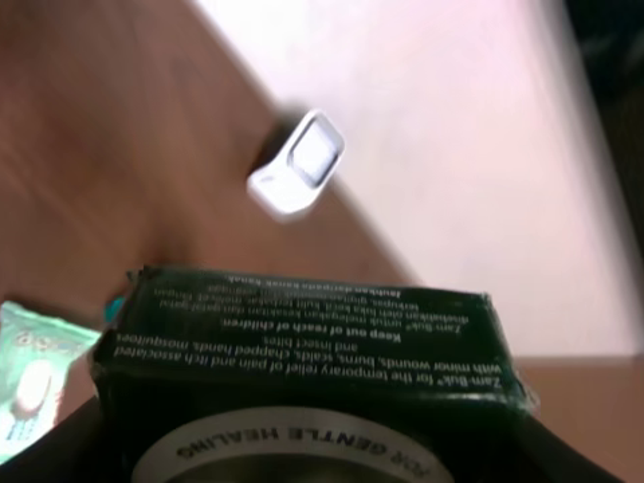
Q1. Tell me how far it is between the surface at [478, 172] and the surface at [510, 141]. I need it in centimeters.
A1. 6.9 cm

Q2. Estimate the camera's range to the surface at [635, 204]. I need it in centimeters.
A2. 61.5 cm

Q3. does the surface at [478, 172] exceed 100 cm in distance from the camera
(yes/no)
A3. no

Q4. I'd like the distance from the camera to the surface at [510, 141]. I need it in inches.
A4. 23.4 in

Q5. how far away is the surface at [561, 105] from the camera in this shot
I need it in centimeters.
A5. 53.5 cm

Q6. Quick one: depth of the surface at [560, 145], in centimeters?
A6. 57.7 cm

